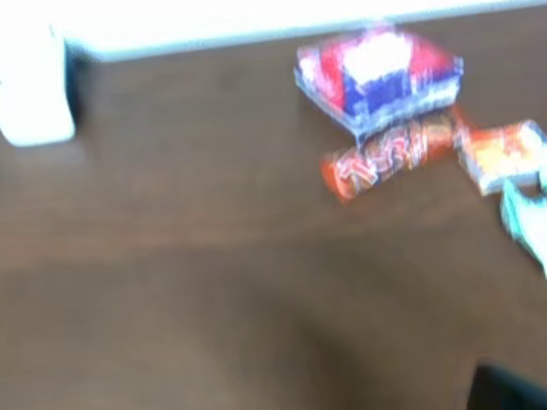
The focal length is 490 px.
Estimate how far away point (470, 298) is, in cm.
40.9
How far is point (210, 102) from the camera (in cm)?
60.6
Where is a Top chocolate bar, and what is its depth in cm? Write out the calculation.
Position in the image: (377, 76)
Edge pixels: (314, 101), (441, 49)
Apparent size = √((441 - 314)² + (101 - 49)²) = 137 px
Real size ≈ 14.3 cm
Distance = focal length · real size / apparent size = 490 · 14.3 / 137 = 51.1 cm
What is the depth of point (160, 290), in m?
0.452
